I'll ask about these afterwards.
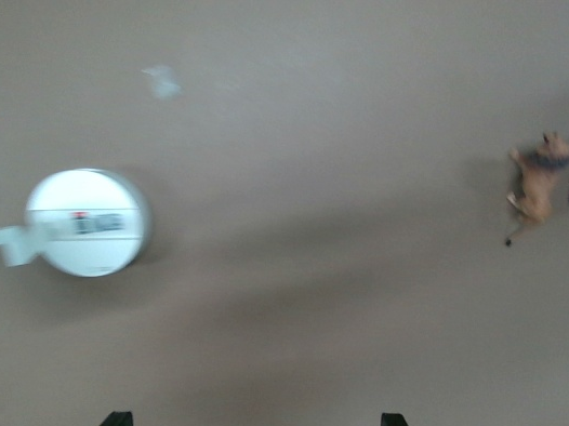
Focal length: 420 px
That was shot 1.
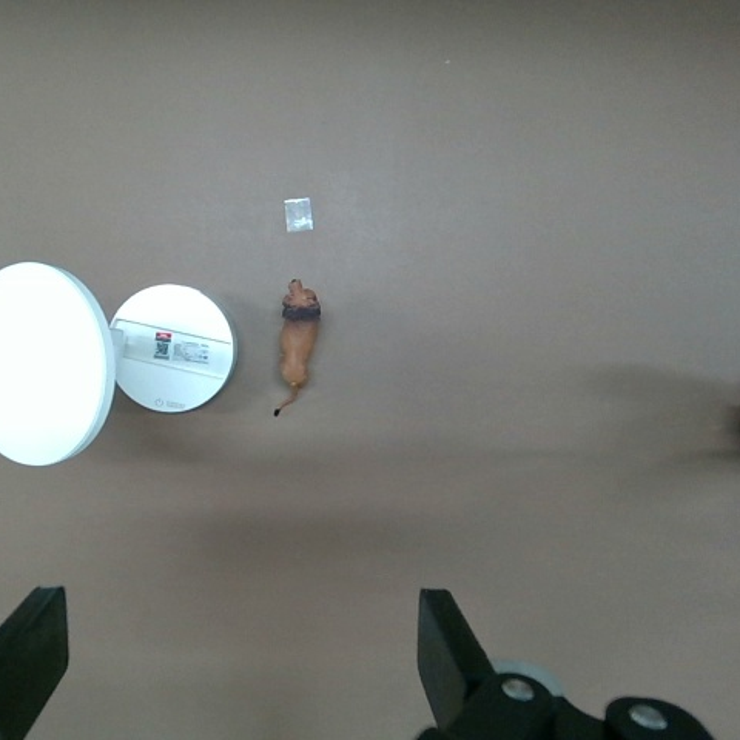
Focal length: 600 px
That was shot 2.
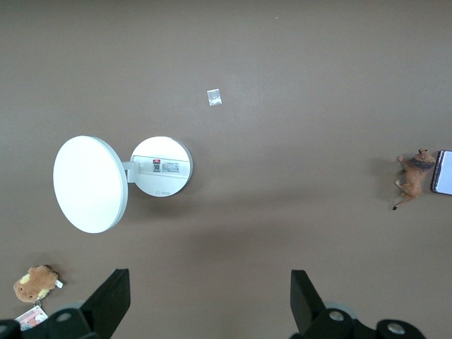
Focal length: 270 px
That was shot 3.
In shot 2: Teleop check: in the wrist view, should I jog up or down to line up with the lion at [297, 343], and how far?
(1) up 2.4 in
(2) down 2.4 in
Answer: 1
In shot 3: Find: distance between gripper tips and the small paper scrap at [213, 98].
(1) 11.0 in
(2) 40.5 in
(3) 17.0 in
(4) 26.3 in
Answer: 3
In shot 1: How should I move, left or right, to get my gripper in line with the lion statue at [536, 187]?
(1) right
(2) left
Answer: 1
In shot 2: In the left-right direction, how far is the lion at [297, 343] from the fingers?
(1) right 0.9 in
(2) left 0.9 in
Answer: 1
